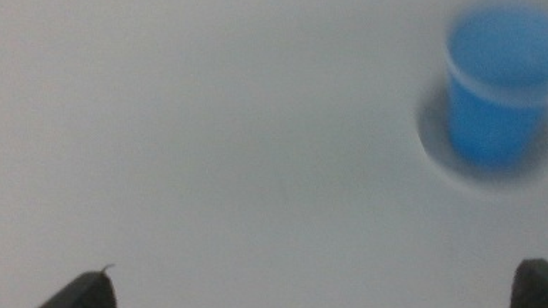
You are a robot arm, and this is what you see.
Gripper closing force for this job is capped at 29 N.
the point at (29, 57) vs the point at (528, 290), which is further away the point at (29, 57)
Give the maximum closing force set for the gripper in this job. 29 N
From this vantage point, how far off is the point at (463, 233) (millimetres)? approximately 373 mm
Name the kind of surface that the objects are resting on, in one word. Tabletop
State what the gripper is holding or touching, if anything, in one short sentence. The gripper isn't holding or touching anything.
Checking: how far is the cup mat at pixel (439, 141) from my camera right now (millimetres)? approximately 413 mm
Which has the larger depth value, the point at (70, 263) or the point at (144, 52)? the point at (144, 52)
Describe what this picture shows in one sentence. A blurry view of a plain pale surface with a blue cup-like object on a round grey base at the upper right, and dark gripper tips at the bottom corners.
